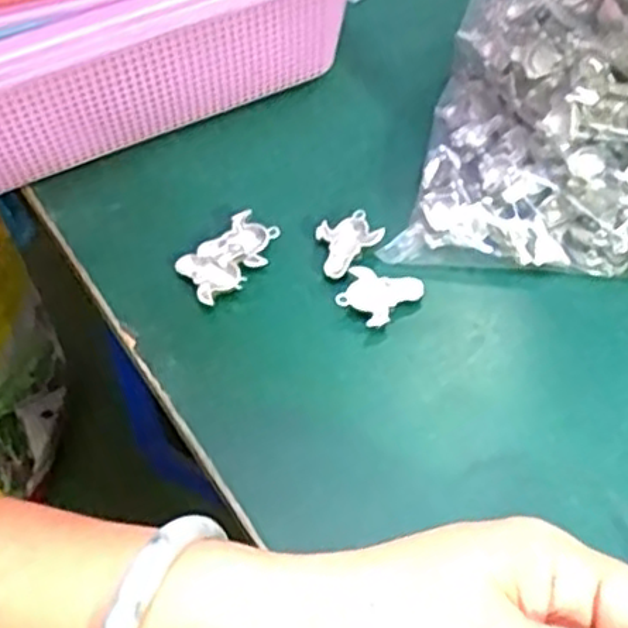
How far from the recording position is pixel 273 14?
1.278 feet

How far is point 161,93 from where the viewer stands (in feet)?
1.336

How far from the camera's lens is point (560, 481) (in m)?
0.307

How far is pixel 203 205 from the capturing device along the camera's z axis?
40.7cm

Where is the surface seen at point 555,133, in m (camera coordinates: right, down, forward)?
(0.100, -0.075, 0.349)

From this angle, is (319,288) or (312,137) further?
(312,137)

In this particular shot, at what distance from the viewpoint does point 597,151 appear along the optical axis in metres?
0.343

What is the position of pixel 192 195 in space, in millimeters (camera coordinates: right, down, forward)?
(-58, -57, 413)

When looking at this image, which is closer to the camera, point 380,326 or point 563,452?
point 563,452

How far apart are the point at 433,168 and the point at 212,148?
11.6 cm

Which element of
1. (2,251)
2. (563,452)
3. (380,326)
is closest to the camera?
(563,452)

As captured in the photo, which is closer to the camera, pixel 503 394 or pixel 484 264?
pixel 503 394

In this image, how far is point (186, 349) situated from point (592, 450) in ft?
0.544

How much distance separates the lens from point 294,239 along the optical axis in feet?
1.265

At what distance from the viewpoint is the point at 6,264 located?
36.41 inches

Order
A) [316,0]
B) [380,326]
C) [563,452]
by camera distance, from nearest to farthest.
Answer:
[563,452]
[380,326]
[316,0]

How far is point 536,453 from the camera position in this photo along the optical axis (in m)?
0.315

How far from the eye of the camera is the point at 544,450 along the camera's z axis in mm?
315

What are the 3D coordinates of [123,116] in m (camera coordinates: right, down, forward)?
(-0.090, -0.094, 0.409)

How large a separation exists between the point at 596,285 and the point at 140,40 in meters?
0.219

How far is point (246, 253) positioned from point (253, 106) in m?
0.109

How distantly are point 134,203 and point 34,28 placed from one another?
9.5 cm

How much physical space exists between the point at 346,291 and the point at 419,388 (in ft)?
0.174
